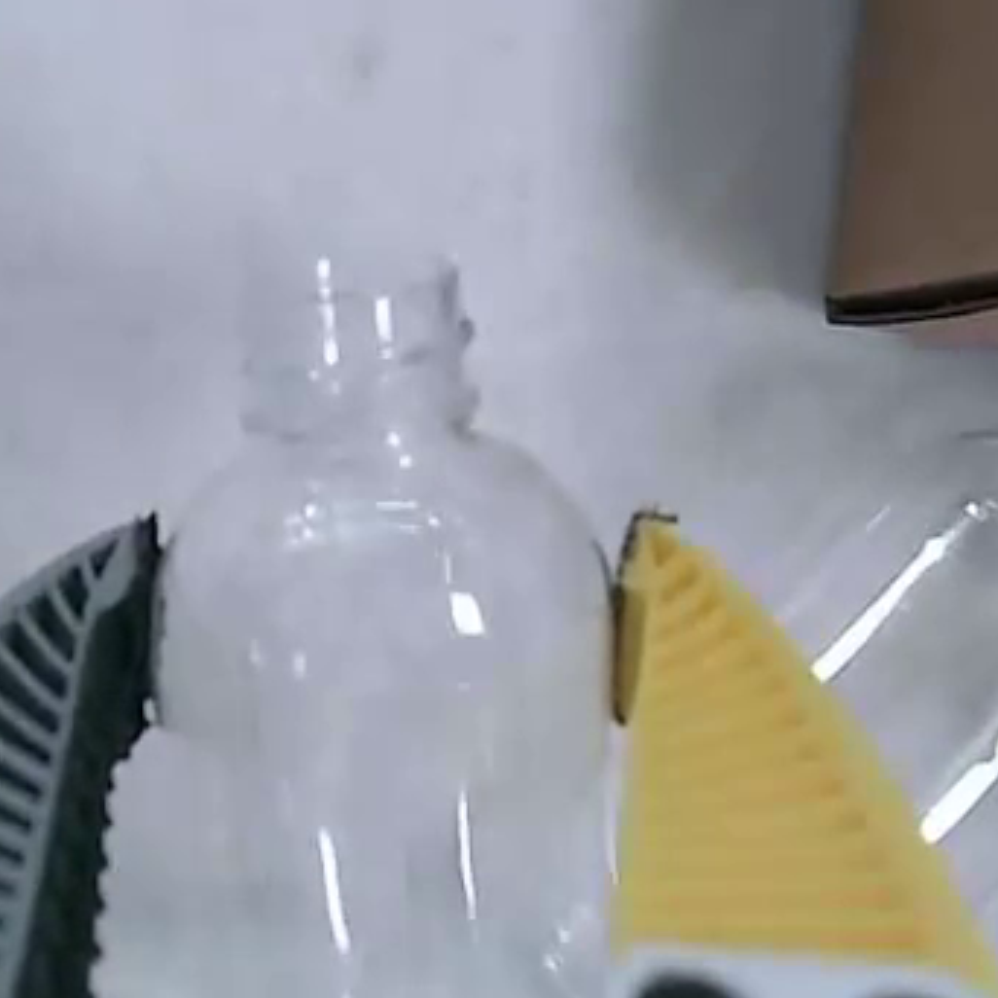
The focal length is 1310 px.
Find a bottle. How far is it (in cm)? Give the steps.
Position in the image: (386, 637)
Opposite edges: (158, 661), (607, 656)
Span in pixels = √((607 - 158)² + (661 - 656)²) = 449 px
Real span ≈ 4.0 cm
Distance = focal length · real span / span in pixels = 1310 · 4.0 / 449 = 11.7 cm
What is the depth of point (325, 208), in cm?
19.9
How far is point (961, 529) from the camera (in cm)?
19.4
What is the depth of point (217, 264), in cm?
19.9
